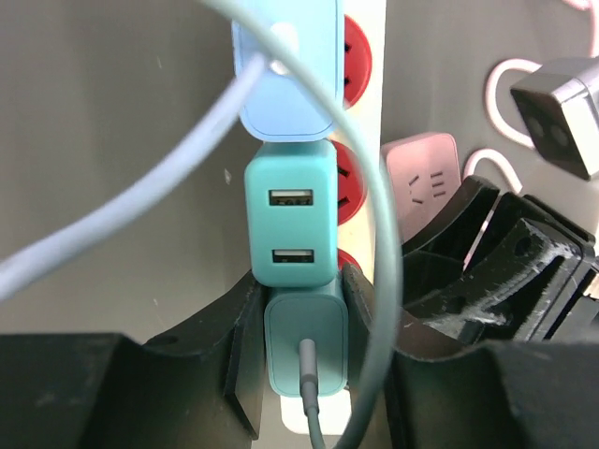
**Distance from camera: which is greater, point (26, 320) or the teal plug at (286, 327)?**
Point (26, 320).

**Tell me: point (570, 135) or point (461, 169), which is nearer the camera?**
Point (570, 135).

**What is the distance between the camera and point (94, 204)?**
15.3 centimetres.

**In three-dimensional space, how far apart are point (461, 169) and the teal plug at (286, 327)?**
23.8 centimetres.

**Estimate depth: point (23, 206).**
14.0 centimetres.

